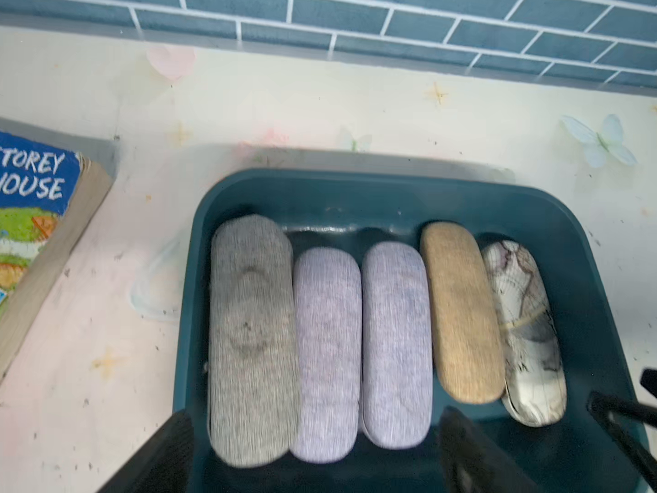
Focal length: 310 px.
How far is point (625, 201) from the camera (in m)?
0.40
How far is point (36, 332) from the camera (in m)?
0.25
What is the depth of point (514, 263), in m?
0.30
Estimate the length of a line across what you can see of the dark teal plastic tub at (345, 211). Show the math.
True size: about 34.4 cm
Edge pixels: (180, 331), (616, 331)
Apparent size = 616 - 180 = 436 px
